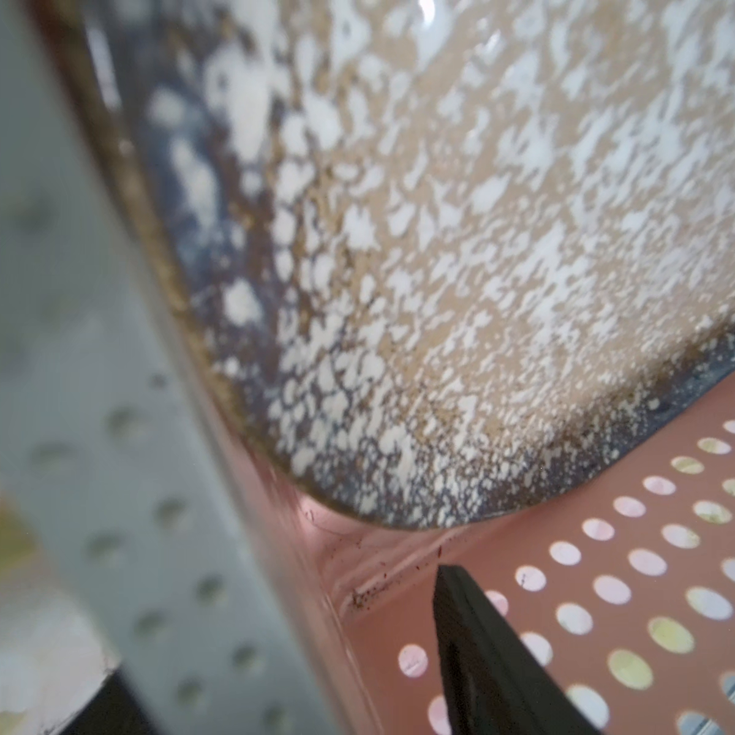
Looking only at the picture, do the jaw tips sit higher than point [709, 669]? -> yes
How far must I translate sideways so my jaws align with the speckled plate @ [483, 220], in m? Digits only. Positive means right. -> 0.028
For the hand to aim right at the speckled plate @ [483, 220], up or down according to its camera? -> up
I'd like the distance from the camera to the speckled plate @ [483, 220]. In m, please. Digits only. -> 0.073
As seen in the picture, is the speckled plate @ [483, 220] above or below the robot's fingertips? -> above
